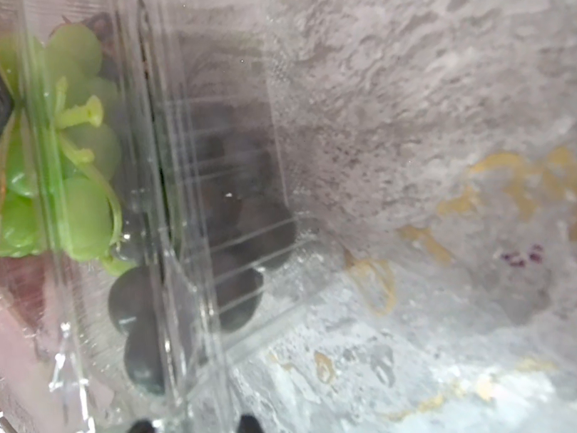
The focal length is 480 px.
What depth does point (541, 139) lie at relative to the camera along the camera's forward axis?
0.096 m

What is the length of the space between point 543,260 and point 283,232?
0.066 m

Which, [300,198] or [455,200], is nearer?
[455,200]

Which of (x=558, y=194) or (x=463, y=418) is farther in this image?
(x=463, y=418)

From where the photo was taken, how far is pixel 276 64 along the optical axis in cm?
13.4

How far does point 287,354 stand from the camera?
6.29 inches

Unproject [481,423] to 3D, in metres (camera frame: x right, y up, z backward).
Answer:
(0.039, -0.041, -0.119)

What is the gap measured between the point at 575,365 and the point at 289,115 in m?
0.079

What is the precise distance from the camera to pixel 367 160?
12.2 cm

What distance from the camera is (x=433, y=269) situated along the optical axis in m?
0.117

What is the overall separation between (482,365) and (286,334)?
59 millimetres

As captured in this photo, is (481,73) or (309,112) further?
(309,112)

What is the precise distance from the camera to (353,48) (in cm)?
11.7

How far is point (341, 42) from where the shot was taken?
0.119 meters

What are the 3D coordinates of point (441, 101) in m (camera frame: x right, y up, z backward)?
(0.030, 0.023, -0.107)

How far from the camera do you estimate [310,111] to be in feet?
0.427

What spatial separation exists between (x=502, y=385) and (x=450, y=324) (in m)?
0.014
